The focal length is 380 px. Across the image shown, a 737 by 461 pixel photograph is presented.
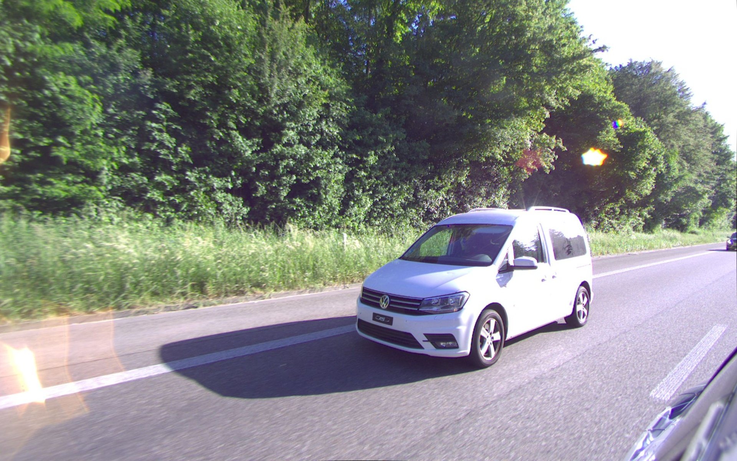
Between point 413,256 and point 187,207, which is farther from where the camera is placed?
point 187,207

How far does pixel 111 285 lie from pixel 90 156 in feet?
15.0

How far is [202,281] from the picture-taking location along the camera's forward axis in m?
7.48

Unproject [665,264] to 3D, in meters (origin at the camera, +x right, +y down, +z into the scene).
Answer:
(12.28, 1.51, 15.50)

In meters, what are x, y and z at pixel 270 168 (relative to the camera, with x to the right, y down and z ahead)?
(-3.06, -1.80, 12.44)

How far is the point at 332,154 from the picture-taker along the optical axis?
45.8 ft

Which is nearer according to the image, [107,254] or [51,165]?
[107,254]

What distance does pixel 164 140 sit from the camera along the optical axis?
11005 mm

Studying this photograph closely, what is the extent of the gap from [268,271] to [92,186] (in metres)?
4.85

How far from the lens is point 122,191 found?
9913 millimetres

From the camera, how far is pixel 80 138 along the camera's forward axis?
30.4ft

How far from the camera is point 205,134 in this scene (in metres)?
11.2

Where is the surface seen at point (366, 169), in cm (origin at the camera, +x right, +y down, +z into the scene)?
(12, -208, 1467)

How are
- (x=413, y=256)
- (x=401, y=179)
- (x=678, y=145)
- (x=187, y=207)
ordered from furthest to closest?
1. (x=678, y=145)
2. (x=401, y=179)
3. (x=187, y=207)
4. (x=413, y=256)

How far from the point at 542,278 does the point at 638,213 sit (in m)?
38.0

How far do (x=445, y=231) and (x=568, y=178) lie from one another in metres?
24.8

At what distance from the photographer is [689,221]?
163 ft

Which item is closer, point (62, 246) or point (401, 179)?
point (62, 246)

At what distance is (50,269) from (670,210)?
5991cm

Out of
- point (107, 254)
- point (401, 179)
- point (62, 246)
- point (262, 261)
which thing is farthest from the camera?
point (401, 179)

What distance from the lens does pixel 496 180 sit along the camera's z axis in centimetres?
2178

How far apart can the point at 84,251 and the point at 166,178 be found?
161 inches

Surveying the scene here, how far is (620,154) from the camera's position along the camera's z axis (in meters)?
26.1
